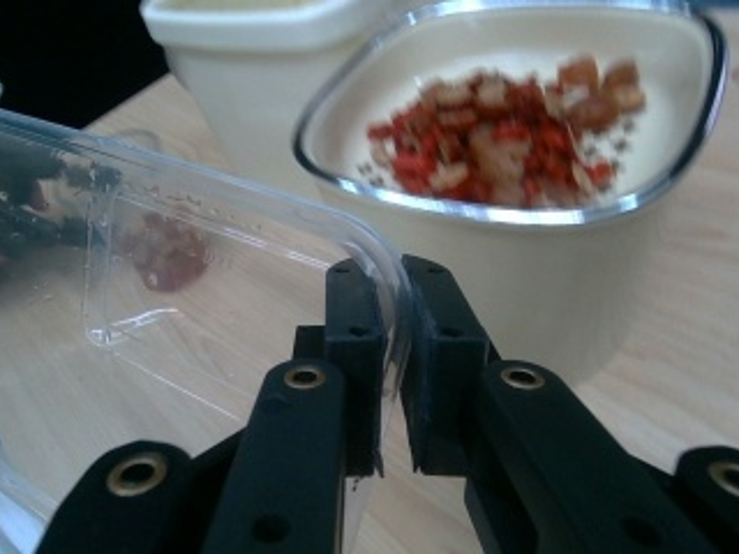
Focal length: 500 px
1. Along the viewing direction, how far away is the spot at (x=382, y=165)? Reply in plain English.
The range from the camera to the spot at (x=382, y=165) is 21.7 centimeters.
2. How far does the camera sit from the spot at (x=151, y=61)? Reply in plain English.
As far as I can tell, the spot at (x=151, y=61) is 121.6 centimeters from the camera.
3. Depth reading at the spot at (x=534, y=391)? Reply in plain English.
The camera is separated from the spot at (x=534, y=391) by 7.1 centimeters.
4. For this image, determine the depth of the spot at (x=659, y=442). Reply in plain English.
The camera is separated from the spot at (x=659, y=442) by 22.6 centimeters.
